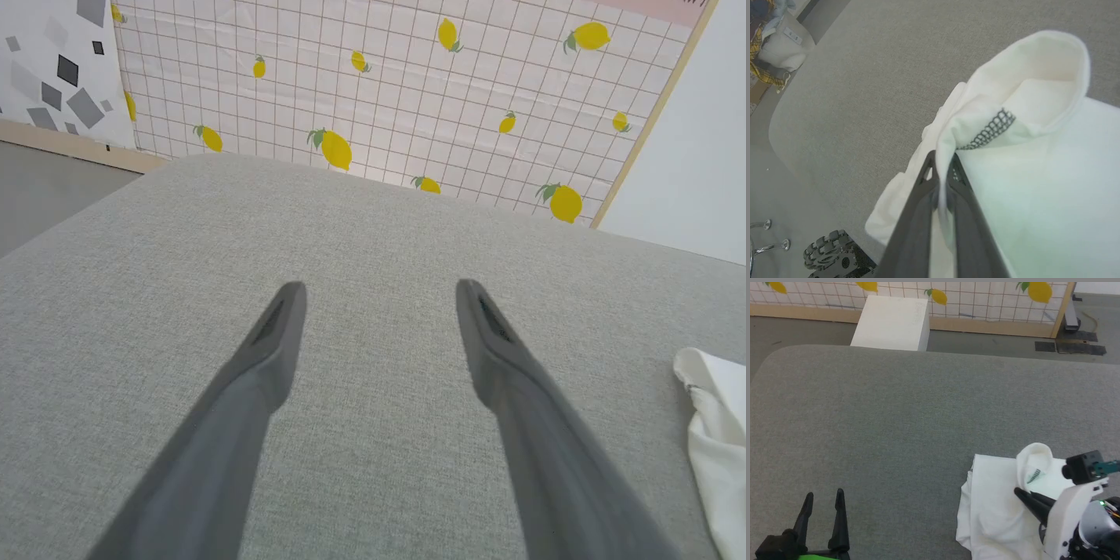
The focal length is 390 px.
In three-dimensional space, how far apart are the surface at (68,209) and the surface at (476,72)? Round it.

103 cm

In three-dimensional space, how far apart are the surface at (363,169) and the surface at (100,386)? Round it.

88 cm

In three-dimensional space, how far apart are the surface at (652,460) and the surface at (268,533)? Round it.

22 cm

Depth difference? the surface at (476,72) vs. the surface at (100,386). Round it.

62 cm

